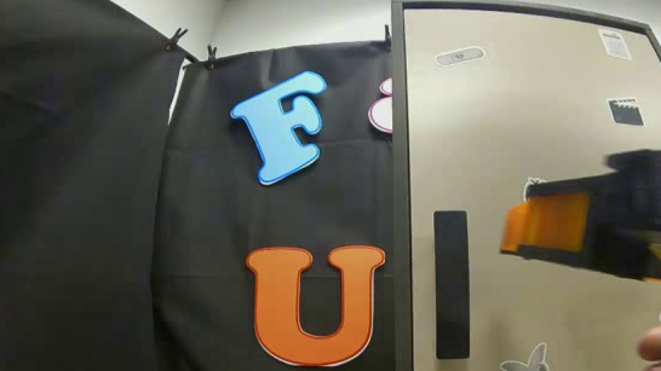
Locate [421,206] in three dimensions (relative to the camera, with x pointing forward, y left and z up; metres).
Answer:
(0.356, -0.085, -0.021)

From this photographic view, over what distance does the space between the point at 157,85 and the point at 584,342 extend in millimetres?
1096

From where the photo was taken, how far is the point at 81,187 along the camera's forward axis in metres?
0.725

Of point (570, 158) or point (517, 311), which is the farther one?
point (570, 158)

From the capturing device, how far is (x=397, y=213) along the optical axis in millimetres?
358

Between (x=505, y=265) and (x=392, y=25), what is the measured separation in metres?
0.358

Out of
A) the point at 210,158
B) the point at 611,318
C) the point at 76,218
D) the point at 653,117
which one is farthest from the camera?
the point at 210,158

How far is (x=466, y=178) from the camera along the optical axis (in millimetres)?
357

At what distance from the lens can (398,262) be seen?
0.341 meters

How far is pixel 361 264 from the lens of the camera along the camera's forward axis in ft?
2.574

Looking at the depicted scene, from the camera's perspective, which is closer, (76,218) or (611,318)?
(611,318)

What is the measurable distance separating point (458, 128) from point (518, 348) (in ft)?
0.831

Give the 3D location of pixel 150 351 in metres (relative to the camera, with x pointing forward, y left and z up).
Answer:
(0.749, 0.435, -0.394)

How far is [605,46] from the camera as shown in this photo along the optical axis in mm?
385

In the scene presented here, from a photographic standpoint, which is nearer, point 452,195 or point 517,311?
point 517,311

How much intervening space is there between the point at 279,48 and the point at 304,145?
1.391 feet

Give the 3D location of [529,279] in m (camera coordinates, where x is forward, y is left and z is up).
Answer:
(0.306, -0.180, -0.091)

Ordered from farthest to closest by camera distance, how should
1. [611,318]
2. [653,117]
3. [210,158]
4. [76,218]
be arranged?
[210,158] > [76,218] > [653,117] > [611,318]

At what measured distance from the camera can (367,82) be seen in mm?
1003

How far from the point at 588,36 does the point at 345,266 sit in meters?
0.658

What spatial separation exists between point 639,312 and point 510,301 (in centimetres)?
14.4

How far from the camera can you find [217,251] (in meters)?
0.865

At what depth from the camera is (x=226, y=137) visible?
100.0 centimetres
